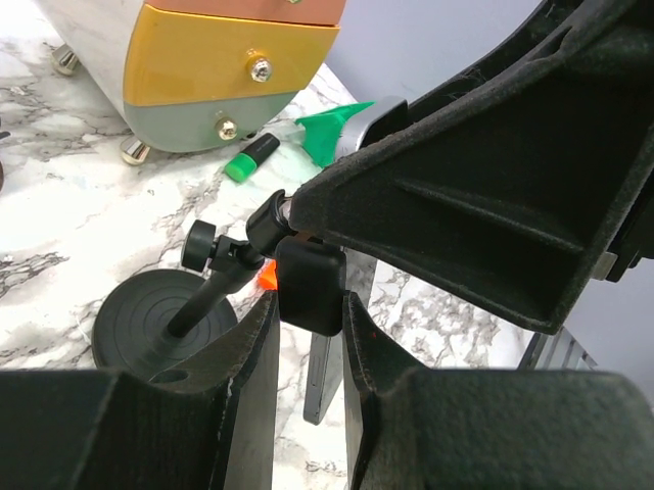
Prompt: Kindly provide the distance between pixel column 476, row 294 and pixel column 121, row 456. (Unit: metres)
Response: That's roughly 0.089 m.

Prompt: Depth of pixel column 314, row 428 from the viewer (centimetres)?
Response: Around 35.3 cm.

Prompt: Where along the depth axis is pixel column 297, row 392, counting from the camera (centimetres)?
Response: Its depth is about 36.3 cm.

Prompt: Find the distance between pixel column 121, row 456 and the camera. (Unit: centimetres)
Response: 4.1 cm from the camera.

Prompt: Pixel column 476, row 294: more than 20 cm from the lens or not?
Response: No

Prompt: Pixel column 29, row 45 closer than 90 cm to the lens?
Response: Yes

